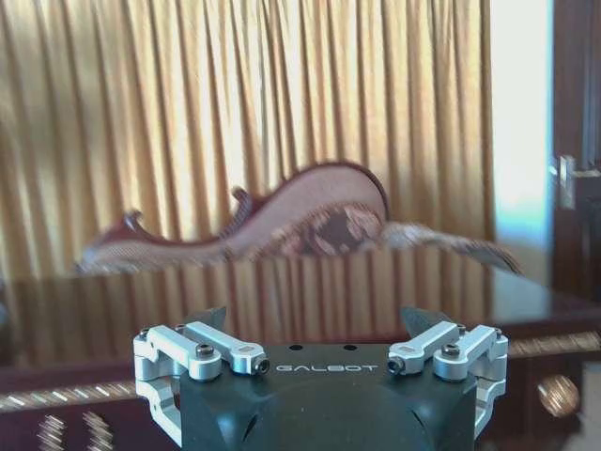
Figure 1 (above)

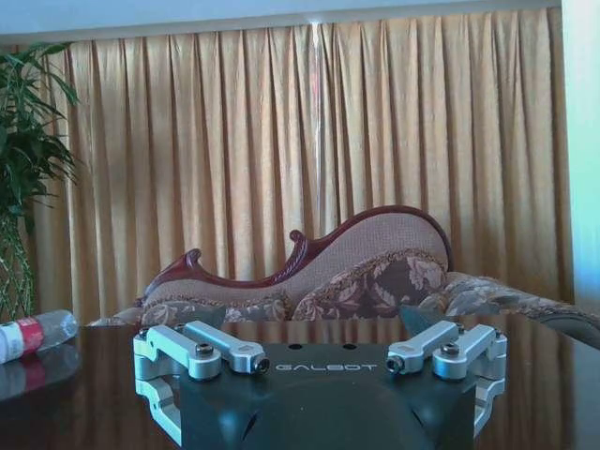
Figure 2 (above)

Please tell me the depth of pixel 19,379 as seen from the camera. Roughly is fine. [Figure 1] 0.4m
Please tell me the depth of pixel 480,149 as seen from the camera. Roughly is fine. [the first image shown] 2.6m
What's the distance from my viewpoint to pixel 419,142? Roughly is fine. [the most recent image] 2.5m
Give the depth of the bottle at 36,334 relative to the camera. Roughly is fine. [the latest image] 0.6m
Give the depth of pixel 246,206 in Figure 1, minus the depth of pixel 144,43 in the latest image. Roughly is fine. -0.5m
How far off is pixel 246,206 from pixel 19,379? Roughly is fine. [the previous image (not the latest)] 1.7m
